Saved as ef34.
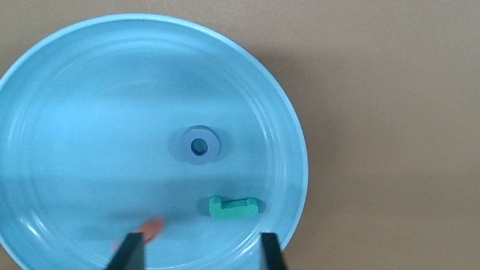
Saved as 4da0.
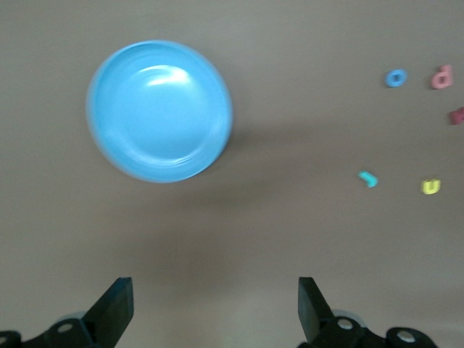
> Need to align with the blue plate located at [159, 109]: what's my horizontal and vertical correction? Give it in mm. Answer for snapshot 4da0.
left 100 / up 140
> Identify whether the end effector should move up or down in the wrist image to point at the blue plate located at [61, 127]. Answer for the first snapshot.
up
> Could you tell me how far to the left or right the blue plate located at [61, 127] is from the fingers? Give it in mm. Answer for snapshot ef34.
left 91
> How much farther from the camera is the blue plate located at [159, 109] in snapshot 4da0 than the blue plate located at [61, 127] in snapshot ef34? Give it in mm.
188
